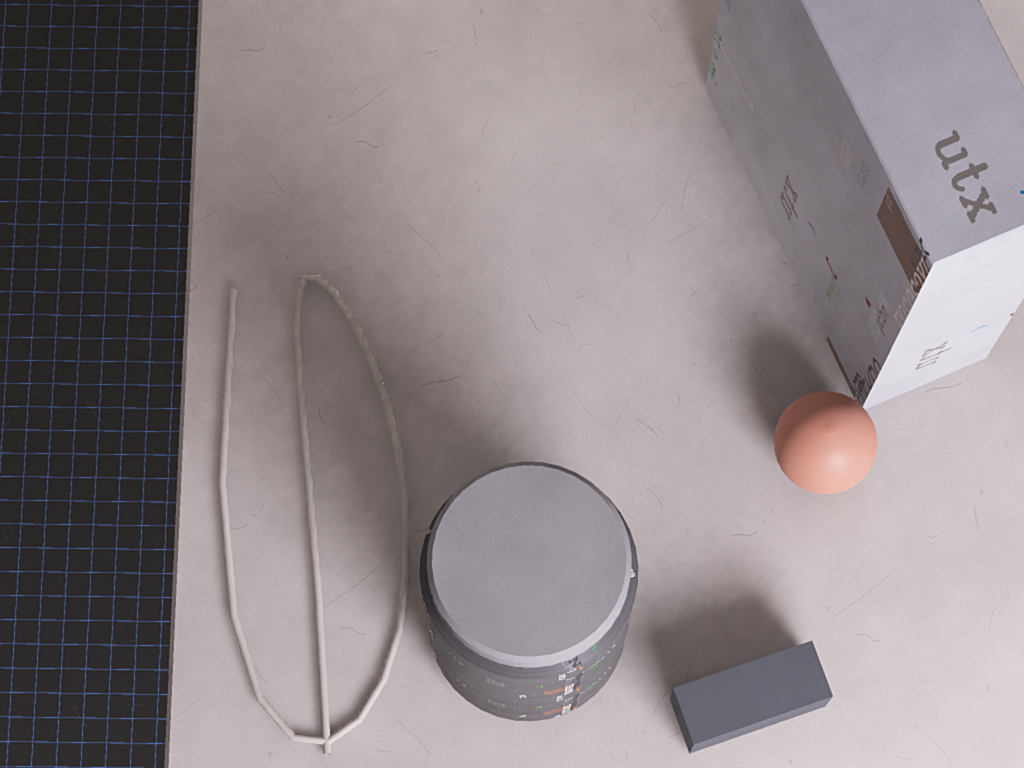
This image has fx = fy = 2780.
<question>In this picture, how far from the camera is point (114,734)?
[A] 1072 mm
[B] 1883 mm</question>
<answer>[B] 1883 mm</answer>
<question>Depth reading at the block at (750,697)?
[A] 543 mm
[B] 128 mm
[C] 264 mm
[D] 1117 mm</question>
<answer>[D] 1117 mm</answer>
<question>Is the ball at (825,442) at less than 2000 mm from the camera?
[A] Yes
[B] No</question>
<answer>[A] Yes</answer>
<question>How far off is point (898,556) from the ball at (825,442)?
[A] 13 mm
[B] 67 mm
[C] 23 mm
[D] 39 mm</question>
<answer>[B] 67 mm</answer>
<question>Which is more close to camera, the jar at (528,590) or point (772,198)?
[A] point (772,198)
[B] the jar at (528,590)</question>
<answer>[B] the jar at (528,590)</answer>
